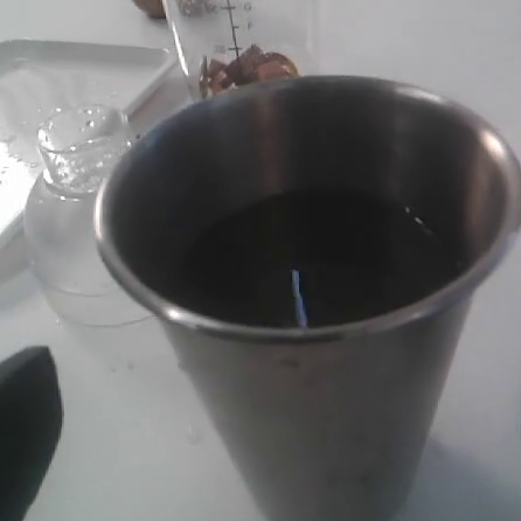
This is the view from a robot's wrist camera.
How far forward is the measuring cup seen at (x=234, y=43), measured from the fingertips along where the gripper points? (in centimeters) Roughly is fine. 22cm
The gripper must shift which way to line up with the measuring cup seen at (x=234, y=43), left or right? left
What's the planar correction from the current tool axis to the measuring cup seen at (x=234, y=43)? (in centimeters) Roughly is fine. 3cm to the left, then 7cm up
